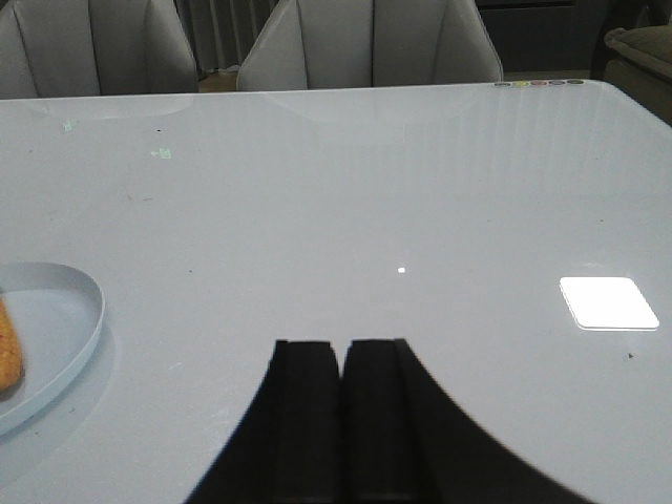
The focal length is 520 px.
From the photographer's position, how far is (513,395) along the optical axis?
1.016ft

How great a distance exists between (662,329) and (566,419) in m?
0.115

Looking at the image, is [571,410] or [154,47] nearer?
[571,410]

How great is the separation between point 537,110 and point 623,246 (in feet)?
1.160

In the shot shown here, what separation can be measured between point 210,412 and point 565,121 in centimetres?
60.2

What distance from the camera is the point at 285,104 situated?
32.10 inches

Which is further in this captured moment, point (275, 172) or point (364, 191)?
point (275, 172)

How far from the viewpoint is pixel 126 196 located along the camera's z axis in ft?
1.839

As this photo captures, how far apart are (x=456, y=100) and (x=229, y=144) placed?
35.3 centimetres

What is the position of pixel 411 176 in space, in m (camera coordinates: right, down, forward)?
(0.087, -0.070, 0.571)

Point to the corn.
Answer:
[8, 358]

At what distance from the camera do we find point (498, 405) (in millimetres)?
304

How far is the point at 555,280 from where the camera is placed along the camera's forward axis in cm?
40.1

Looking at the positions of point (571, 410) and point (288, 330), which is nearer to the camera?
point (571, 410)

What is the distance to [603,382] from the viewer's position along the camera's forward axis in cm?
31.5

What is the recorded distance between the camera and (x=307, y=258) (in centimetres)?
44.3

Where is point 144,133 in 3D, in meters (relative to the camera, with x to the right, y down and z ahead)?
(-0.264, -0.148, 0.728)

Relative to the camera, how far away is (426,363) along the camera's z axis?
1.085ft
